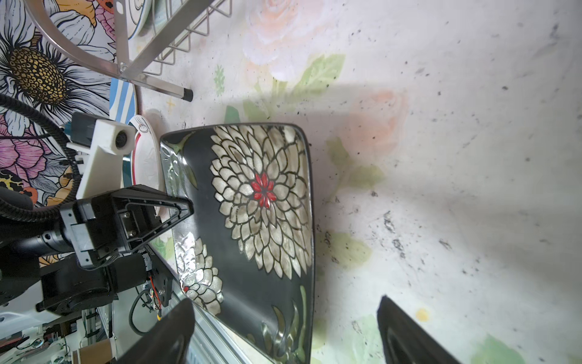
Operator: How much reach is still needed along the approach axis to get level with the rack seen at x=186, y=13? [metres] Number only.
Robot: 0.121
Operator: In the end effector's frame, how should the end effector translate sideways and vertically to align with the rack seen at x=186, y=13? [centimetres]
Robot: 6.7 to the left / 12.9 up
